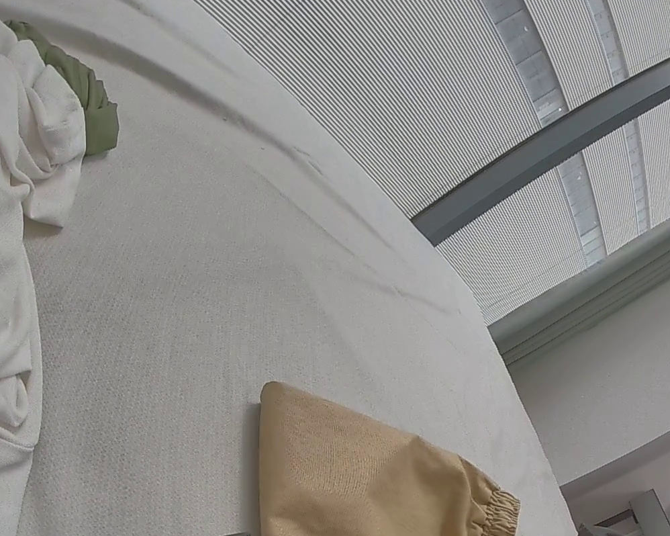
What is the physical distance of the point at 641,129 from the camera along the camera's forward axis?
1.156 meters

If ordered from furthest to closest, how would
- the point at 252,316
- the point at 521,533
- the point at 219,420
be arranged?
the point at 521,533 > the point at 252,316 > the point at 219,420

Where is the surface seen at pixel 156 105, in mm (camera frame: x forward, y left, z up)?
(355, 189, 175)

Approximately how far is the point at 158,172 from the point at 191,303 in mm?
131

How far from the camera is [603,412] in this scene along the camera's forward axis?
1.354 meters

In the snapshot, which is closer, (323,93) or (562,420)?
(323,93)

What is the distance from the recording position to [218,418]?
0.193 metres

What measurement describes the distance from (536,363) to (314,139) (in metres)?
1.743

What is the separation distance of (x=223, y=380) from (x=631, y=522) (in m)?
2.627

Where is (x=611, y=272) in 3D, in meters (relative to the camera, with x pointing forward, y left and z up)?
(1.411, -1.350, 0.052)

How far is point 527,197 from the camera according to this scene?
52.96 inches

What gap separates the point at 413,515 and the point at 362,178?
2.891ft

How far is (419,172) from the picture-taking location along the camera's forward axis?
4.402ft

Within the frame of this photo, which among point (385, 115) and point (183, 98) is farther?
point (385, 115)

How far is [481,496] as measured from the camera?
0.239 meters

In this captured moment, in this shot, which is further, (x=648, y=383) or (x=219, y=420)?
(x=648, y=383)

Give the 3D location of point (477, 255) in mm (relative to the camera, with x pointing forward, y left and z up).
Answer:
(1511, -636, 75)

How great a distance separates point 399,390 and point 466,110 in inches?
45.75

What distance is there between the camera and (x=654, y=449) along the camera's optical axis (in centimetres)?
123.4

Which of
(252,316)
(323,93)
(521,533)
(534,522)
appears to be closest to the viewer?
(252,316)

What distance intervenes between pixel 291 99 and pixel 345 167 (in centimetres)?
22.1

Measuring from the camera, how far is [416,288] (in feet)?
2.352

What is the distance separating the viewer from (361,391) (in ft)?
1.052
